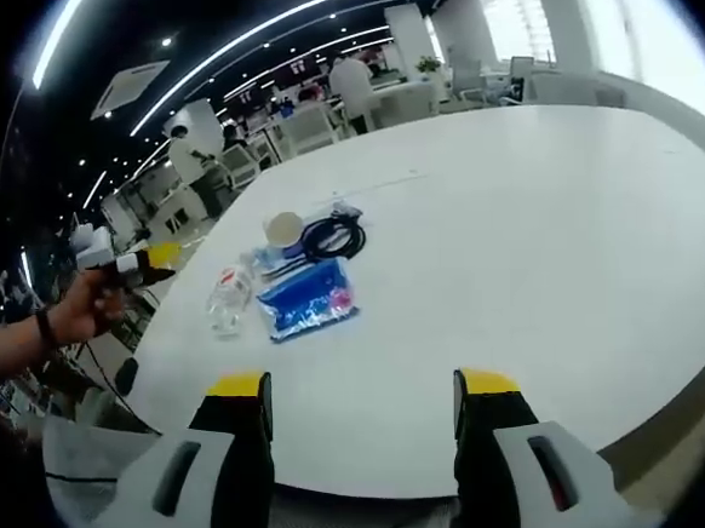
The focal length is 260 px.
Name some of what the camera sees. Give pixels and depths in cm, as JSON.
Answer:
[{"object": "roll", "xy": [286, 231], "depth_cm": 46.3}, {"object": "bottle", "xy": [228, 297], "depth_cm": 39.2}, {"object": "table", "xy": [550, 222], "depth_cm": 30.3}, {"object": "blue packet", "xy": [309, 300], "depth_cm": 34.4}, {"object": "black coil", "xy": [334, 236], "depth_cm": 45.9}]

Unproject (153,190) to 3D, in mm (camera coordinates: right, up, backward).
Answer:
(-4355, 1600, -4175)

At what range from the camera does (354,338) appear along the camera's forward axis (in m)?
0.295

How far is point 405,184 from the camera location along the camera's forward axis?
1.754ft

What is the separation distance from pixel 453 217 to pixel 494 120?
642 millimetres

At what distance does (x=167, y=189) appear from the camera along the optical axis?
428.4 centimetres

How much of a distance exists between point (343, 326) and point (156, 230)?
5.880 metres

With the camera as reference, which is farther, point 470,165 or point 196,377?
point 470,165

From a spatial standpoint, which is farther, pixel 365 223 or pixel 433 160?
pixel 433 160

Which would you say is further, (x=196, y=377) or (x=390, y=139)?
(x=390, y=139)

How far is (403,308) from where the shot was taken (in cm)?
30.1

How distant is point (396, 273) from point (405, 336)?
0.335 feet

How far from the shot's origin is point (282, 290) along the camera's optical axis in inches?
13.54

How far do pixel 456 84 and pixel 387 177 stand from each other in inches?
104.90

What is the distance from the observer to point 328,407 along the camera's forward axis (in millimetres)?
238

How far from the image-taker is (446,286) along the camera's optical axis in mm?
301

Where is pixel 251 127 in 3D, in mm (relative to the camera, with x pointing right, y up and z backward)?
(-1510, 2016, -3206)

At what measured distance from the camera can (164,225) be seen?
4363 mm
